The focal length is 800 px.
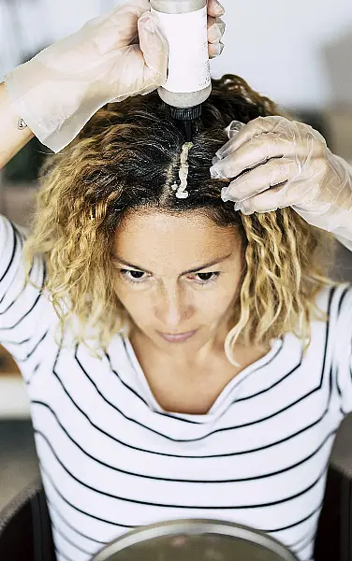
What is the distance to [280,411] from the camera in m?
1.10

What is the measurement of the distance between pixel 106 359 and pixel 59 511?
0.24 meters

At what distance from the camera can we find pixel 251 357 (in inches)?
44.3

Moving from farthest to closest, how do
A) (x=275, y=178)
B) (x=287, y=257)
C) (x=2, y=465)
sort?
(x=2, y=465)
(x=287, y=257)
(x=275, y=178)

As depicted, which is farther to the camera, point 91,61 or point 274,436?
point 274,436

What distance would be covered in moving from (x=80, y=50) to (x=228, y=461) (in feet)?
1.90

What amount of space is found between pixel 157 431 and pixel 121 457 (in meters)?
0.07

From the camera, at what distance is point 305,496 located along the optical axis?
1.13m

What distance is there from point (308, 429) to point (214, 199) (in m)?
0.37

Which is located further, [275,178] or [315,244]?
[315,244]

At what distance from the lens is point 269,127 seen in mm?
853

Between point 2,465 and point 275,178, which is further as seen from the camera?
point 2,465

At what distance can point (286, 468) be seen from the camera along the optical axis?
1.11 meters

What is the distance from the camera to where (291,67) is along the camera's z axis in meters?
1.13

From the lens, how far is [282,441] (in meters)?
1.10

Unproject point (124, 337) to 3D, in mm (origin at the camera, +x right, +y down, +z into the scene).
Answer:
(-72, 80, 1130)

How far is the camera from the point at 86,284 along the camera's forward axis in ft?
3.46

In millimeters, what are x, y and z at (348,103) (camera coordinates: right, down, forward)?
(250, -256, 1155)

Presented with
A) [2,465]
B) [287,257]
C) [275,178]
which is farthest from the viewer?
[2,465]

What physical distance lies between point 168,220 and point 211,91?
155mm

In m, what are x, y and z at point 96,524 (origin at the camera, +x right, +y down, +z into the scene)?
(-0.11, 0.34, 1.12)

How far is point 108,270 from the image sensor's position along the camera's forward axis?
1022 mm

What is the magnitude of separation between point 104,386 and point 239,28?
20.8 inches
